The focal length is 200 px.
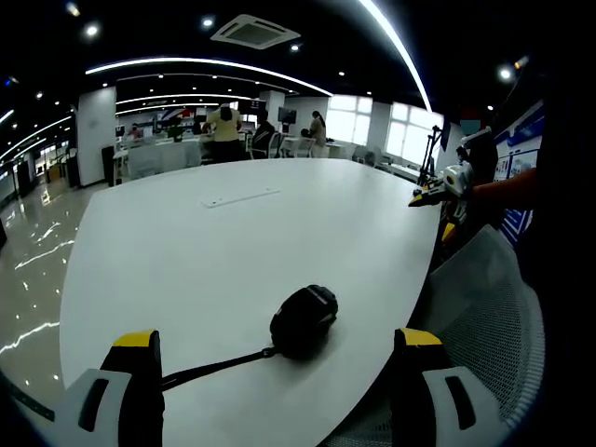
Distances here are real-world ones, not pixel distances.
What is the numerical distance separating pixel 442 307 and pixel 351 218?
38.8 centimetres

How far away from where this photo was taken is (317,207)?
64.0cm

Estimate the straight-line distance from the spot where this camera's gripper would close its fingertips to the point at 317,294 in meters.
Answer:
0.10

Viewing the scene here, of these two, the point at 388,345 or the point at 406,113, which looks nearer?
the point at 388,345

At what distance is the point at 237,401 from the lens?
6.34 inches

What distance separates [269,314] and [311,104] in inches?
313.20

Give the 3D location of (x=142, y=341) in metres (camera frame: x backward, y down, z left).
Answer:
(-0.070, 0.054, 0.074)

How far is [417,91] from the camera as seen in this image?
336.1 cm

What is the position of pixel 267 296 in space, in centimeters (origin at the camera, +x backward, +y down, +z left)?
(-30.7, 9.7, 3.3)

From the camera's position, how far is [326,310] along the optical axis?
201mm

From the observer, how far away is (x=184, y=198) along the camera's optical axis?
0.61 m

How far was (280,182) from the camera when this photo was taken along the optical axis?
84.1cm

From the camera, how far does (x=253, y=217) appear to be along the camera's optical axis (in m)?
0.53

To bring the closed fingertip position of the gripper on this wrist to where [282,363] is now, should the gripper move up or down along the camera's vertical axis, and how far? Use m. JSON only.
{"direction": "down", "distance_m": 0.103}

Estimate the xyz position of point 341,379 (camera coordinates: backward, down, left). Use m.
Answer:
(-0.196, 0.181, -0.067)

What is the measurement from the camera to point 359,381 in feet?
0.63

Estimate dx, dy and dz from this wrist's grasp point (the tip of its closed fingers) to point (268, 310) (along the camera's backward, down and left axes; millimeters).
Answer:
(-169, 54, 33)

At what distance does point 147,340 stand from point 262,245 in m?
0.36

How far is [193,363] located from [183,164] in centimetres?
113.2

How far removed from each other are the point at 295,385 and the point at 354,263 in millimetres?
278

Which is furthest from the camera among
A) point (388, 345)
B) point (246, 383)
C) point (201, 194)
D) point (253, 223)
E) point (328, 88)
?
point (328, 88)

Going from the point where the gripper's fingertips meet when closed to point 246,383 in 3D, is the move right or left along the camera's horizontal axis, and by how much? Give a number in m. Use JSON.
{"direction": "left", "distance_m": 0.053}

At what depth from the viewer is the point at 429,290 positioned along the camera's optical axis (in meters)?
0.36

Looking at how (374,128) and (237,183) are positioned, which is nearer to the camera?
(237,183)

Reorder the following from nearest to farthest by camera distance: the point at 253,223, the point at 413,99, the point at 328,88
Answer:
the point at 253,223 → the point at 413,99 → the point at 328,88

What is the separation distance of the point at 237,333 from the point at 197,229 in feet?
0.99

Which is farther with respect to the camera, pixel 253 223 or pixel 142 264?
pixel 253 223
